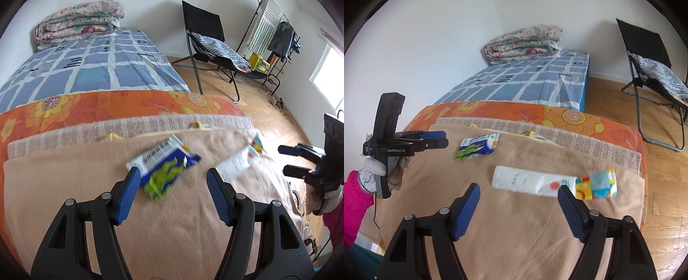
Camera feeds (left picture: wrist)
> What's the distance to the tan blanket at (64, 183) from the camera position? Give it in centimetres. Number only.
12.8
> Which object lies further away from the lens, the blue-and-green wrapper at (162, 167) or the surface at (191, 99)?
surface at (191, 99)
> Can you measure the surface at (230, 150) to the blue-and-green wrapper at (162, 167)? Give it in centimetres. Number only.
15.9
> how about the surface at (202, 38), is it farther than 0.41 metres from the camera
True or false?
true
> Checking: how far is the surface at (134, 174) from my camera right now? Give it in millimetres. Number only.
104
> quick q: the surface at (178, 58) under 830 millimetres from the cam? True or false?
false
